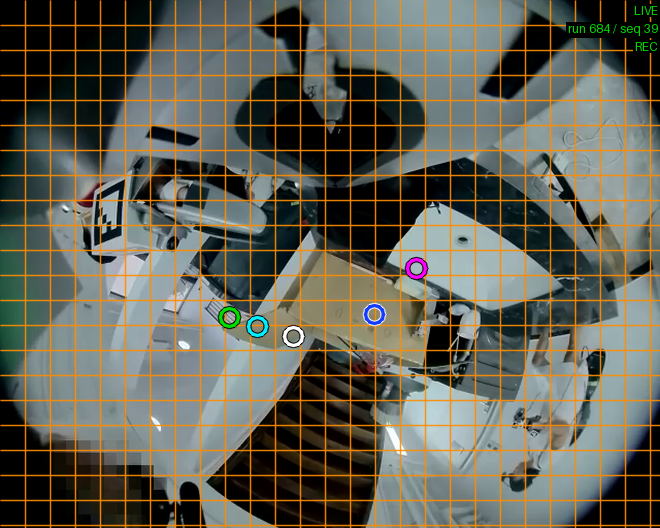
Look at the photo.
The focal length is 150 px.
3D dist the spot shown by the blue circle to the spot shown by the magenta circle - 21.1 cm.
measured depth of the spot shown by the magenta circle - 45.7 cm.
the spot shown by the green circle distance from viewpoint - 443.3 cm.
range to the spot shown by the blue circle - 52.8 cm.
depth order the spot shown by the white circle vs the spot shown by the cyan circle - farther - The spot shown by the white circle.
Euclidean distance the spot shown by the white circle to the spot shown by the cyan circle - 36.7 cm.
